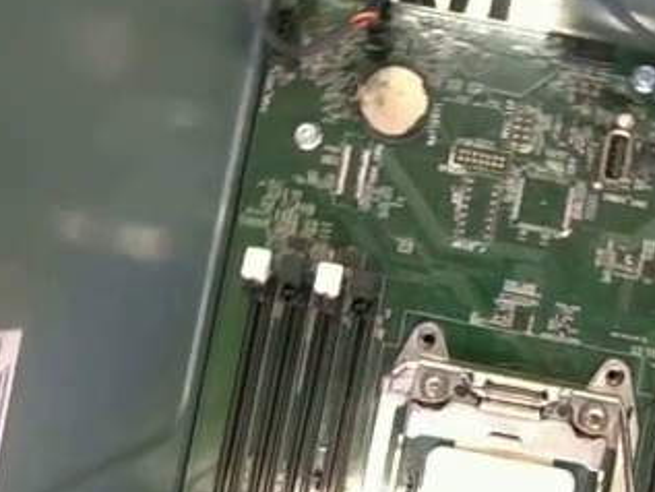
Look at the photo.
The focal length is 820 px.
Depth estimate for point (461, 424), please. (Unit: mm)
229 millimeters.
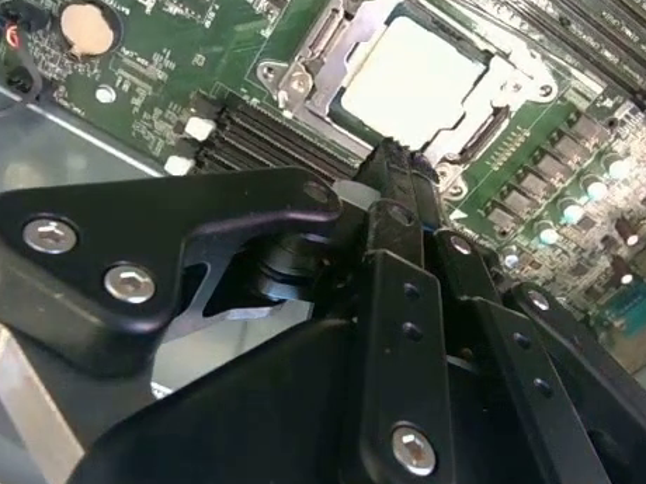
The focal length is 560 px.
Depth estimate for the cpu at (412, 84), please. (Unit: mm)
207 millimeters.
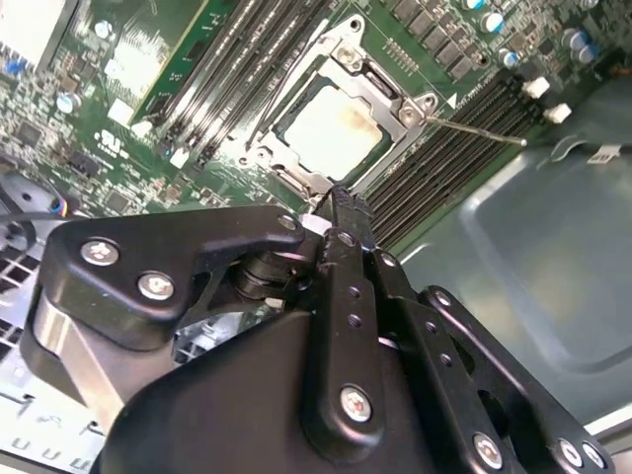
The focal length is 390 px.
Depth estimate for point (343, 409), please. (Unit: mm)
60 millimeters.
